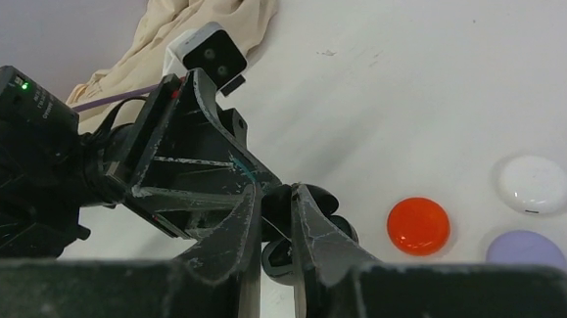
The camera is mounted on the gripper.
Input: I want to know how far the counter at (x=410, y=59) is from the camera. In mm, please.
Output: 436 mm
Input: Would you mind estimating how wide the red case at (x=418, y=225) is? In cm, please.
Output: 4.9 cm
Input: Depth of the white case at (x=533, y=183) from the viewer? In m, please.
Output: 0.288 m
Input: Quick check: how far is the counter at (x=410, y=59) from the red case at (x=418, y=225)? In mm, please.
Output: 213 mm
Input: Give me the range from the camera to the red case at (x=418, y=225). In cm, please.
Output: 30.4 cm
